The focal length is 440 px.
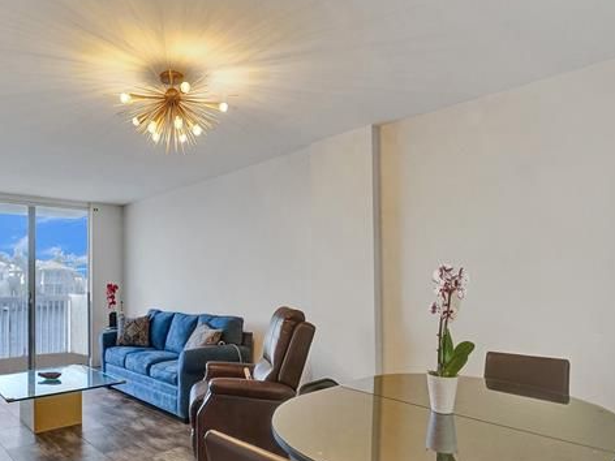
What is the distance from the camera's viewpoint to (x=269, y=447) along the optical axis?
2.90 m

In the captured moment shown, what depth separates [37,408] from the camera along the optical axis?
3.25 meters

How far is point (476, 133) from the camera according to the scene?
3403 mm

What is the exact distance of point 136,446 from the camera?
317 centimetres

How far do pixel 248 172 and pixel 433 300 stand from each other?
238 centimetres

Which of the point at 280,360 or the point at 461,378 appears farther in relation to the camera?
the point at 280,360

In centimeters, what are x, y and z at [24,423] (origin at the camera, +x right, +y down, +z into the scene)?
(-251, 171, 340)

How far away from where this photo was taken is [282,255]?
4.39 m

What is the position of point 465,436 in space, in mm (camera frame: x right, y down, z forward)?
(540, 736, 1627)

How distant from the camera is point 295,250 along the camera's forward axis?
169 inches

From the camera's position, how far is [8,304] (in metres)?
5.36

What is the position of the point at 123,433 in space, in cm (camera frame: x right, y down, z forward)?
(-158, 174, 344)

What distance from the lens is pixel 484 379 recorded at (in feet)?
8.59

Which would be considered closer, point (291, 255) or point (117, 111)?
point (117, 111)

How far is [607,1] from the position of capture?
2370 millimetres

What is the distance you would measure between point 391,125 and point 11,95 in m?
2.79

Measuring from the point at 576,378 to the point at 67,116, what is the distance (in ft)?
12.4

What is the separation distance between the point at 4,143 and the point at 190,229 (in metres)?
2.32

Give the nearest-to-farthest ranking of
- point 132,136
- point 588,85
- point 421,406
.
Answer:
point 421,406
point 588,85
point 132,136

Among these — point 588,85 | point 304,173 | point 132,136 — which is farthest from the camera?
point 304,173

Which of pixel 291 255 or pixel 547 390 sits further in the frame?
pixel 291 255

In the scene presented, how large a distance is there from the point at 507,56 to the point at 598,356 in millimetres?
1785

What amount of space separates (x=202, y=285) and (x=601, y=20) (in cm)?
409
